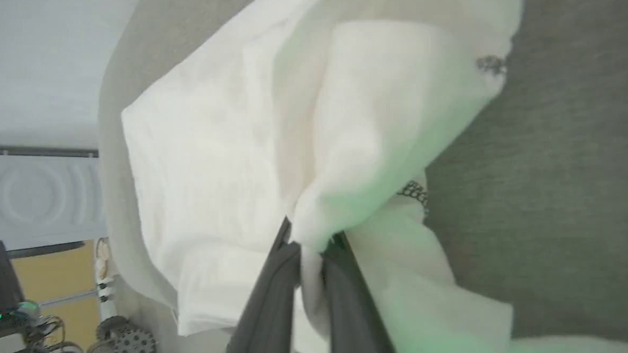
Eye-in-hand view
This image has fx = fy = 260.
**Question:** How far is pixel 154,229 from me, looking through this camera?
(A) 44.8cm (B) 26.2cm
**Answer:** B

**Question:** depth of pixel 554,6
(A) 8.0cm (B) 3.9cm (C) 1.9cm
**Answer:** A

**Question:** I'd like the distance from the camera to pixel 540,158.
(A) 8.9cm (B) 4.6cm
**Answer:** A

**Question:** What depth would a depth sensor at the camera report for pixel 598,228?
(A) 36.9cm (B) 17.3cm (C) 3.8cm (D) 8.1cm
**Answer:** D

